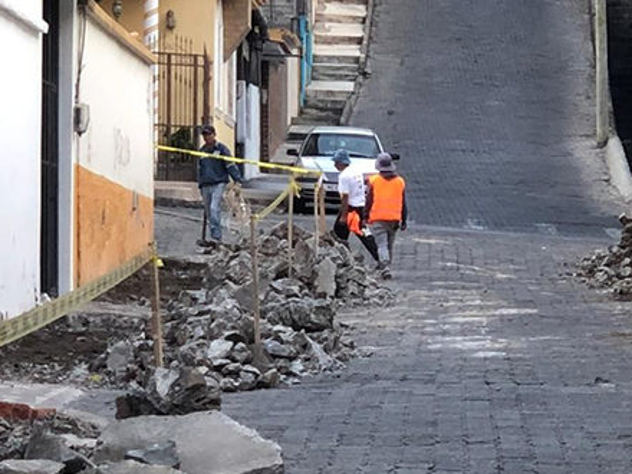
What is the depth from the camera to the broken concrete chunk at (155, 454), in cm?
1650.1
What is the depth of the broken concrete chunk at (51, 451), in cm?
1568.1
